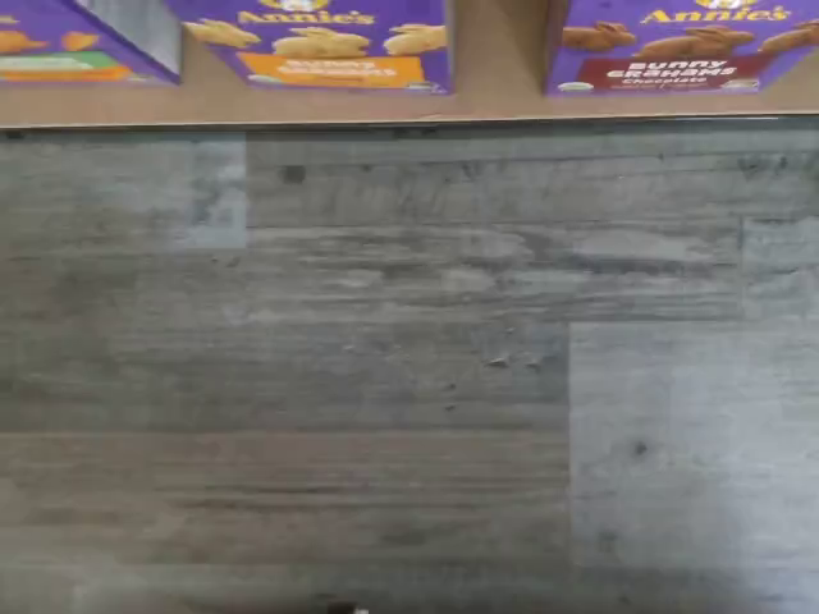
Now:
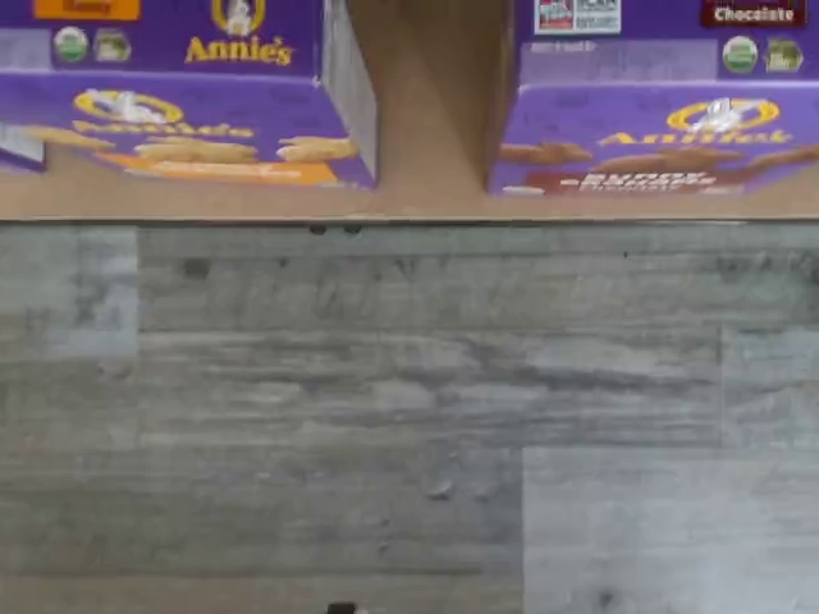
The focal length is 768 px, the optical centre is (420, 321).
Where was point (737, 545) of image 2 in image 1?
[756, 405]
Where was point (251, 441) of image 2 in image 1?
[340, 319]
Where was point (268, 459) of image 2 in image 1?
[354, 334]
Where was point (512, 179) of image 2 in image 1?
[568, 73]
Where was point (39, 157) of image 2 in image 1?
[177, 70]
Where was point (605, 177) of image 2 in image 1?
[645, 66]
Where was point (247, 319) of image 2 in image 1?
[336, 216]
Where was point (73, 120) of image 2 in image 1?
[241, 12]
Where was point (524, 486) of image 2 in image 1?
[571, 356]
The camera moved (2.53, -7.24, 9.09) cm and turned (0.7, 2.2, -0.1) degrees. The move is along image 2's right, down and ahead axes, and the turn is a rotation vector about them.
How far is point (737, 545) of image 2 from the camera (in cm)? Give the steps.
Same point in image 1: (756, 405)
Lens distortion: small
Corrected for the turn = (756, 405) rotated by (-0.7, -2.2, 0.1) degrees = (722, 414)
Shift in y = 414 - 545 = -131 px
Pixels from centre = 414 - 321 = 93 px
Depth = (focal length * move down - pixels from centre * move ahead) / shift = (768 * (-7.24) - 93 * 9.09) / (-131) = (-5560.32 - 845.37) / (-131) = -6405.69 / (-131) = 48.9 cm
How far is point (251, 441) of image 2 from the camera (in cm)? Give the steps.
Same point in image 1: (340, 319)
Lens distortion: small
Corrected for the turn = (340, 319) rotated by (-0.7, -2.2, 0.1) degrees = (310, 328)
Shift in y = 328 - 441 = -113 px
Pixels from centre = 328 - 321 = 7 px
Depth = (focal length * move down - pixels from centre * move ahead) / shift = (768 * (-7.24) - 7 * 9.09) / (-113) = (-5560.32 - 63.63) / (-113) = -5623.95 / (-113) = 49.8 cm
